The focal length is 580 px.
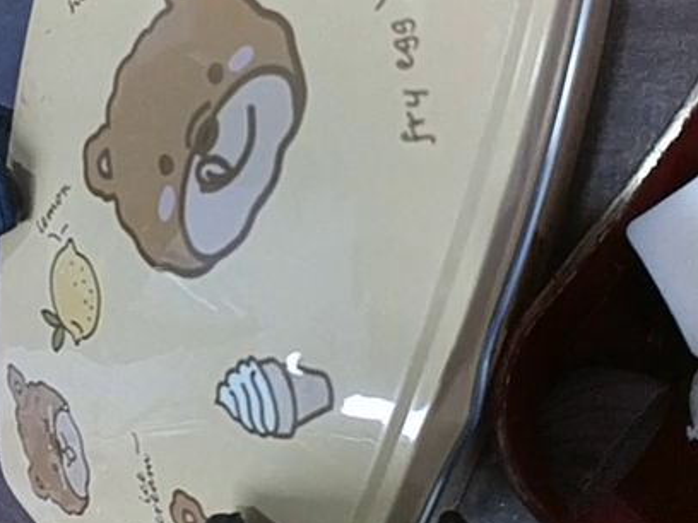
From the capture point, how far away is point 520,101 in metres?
0.066

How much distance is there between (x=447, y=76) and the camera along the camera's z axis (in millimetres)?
69

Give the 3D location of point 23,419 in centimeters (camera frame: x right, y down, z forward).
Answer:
(-8.7, 4.4, 13.5)

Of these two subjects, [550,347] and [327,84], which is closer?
[327,84]

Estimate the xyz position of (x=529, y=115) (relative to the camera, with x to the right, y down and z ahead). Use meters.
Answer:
(0.022, -0.017, 0.066)

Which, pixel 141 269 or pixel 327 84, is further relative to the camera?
pixel 141 269

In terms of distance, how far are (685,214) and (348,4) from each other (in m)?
0.067

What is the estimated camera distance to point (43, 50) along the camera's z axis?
0.113 m

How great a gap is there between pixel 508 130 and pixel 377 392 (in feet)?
0.127

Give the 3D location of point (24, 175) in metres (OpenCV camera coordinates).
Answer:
(-0.078, -0.020, 0.124)

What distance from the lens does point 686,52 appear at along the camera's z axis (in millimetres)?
104

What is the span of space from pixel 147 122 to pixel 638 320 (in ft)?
0.330

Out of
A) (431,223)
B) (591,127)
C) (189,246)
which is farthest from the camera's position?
(591,127)

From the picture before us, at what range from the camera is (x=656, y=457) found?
0.341 feet

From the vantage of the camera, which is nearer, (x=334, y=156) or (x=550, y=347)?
(x=334, y=156)

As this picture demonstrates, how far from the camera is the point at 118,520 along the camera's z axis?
0.113 m

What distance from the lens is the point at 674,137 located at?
0.292 ft

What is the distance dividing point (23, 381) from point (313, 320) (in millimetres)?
96

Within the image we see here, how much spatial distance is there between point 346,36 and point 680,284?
0.225 feet

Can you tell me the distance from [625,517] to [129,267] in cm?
11.2

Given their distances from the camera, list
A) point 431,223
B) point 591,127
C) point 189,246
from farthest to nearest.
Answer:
point 591,127 → point 189,246 → point 431,223

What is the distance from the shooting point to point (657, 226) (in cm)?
9.2

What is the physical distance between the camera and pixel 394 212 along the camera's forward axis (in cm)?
7.5
